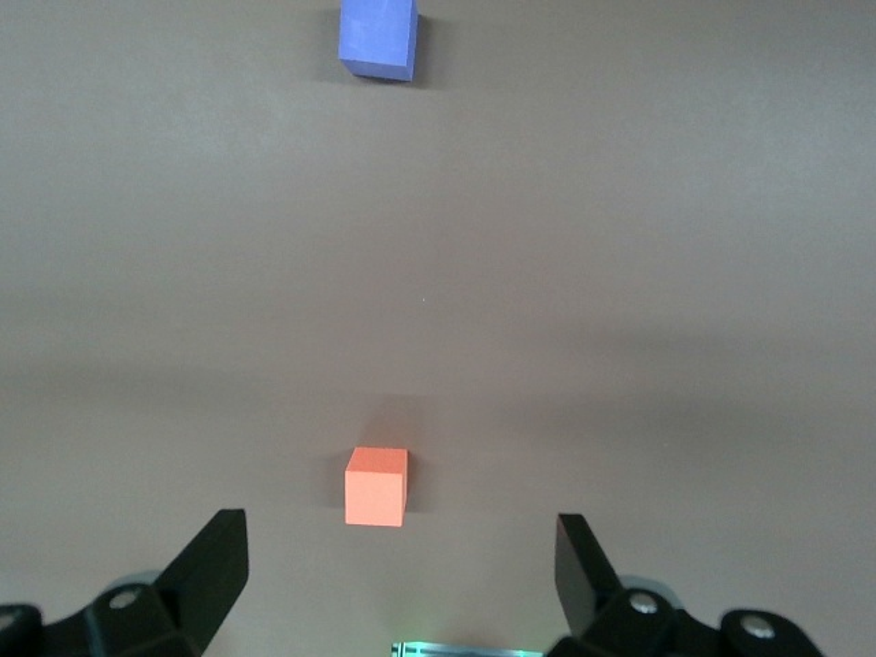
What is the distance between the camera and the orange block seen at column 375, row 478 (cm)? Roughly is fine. 56 cm
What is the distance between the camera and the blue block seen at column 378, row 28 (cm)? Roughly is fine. 44 cm
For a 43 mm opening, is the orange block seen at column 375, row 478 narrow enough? no
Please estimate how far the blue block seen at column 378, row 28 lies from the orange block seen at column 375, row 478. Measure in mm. 428 mm
